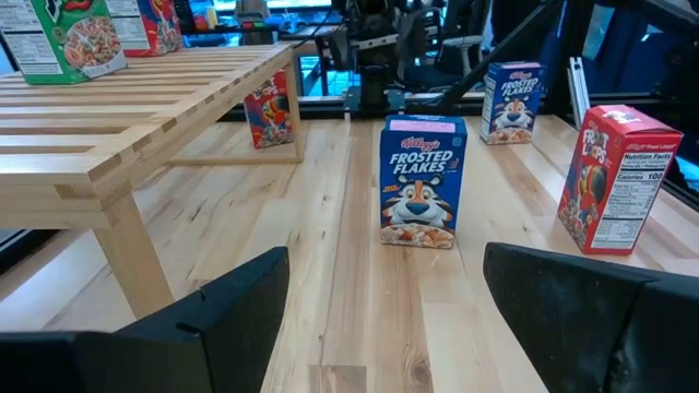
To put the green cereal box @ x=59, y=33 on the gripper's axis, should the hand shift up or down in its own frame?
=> up
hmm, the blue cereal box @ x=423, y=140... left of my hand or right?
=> right
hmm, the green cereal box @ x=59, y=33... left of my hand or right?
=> left
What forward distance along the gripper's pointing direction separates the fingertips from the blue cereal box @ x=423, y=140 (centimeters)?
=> 21.7 centimeters
